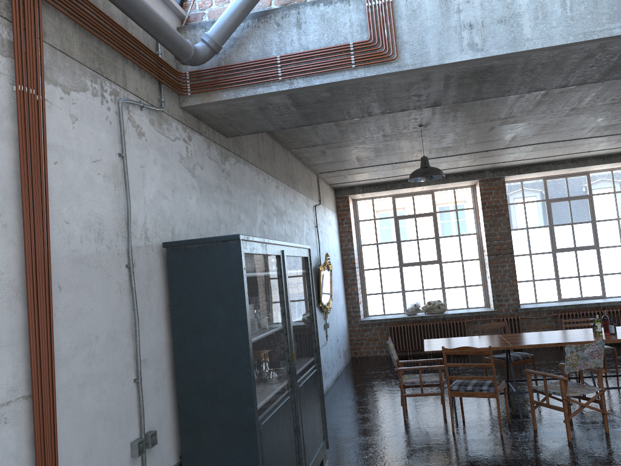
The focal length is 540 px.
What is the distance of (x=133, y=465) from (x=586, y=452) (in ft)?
14.2

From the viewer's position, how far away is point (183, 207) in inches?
167

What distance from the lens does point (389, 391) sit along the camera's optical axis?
8585 mm

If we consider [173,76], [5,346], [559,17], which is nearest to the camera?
[5,346]

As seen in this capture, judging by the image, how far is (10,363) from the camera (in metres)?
2.32

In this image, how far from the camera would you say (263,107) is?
458cm

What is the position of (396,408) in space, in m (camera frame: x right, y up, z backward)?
(1.21, -2.46, -7.53)

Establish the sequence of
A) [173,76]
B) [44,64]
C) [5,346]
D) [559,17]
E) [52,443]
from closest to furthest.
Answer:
[5,346] < [52,443] < [44,64] < [559,17] < [173,76]

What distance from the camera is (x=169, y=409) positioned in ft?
12.0

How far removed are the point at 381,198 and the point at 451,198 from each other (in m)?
1.65

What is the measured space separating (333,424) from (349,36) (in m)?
4.96

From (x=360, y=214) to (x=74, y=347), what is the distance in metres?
10.8

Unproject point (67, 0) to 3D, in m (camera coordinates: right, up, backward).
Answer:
(-1.33, 1.27, -2.94)

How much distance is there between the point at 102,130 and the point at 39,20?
0.70 meters

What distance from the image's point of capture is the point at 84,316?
9.39 feet

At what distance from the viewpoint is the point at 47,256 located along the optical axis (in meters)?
2.58

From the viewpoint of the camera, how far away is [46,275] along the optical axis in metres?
2.54

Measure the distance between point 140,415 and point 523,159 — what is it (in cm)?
972

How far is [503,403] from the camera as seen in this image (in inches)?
286

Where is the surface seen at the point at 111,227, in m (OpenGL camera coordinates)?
(-1.19, 0.03, -3.21)

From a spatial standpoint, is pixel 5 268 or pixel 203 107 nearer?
pixel 5 268

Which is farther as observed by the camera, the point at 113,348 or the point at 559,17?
the point at 559,17
